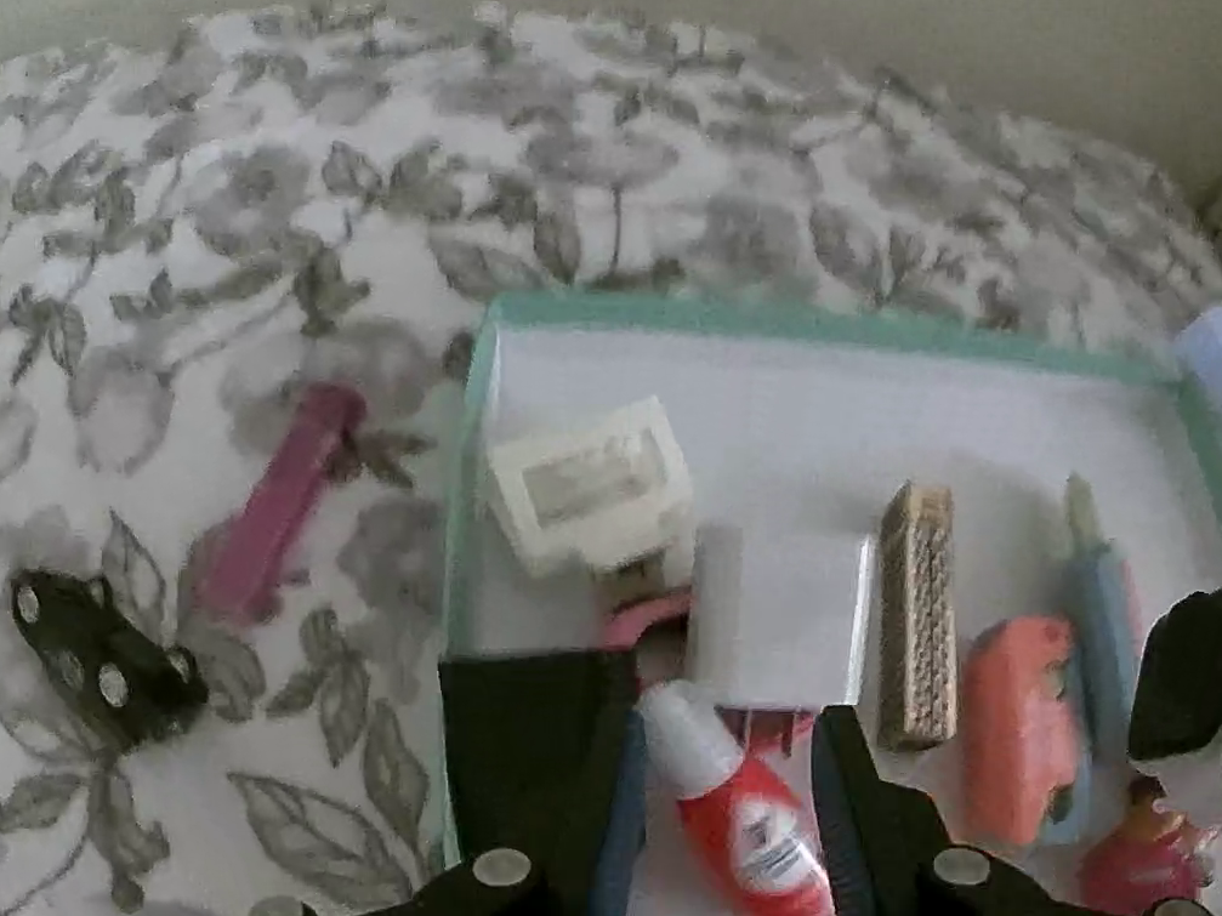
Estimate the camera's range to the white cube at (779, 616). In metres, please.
About 0.172 m.

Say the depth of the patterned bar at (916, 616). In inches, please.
About 8.2 in.

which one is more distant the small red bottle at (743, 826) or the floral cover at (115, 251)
The floral cover.

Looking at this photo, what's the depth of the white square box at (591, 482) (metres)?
About 0.197 m.

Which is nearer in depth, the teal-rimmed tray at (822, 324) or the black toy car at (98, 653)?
The black toy car.

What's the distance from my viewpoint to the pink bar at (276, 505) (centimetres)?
About 19.6 cm.

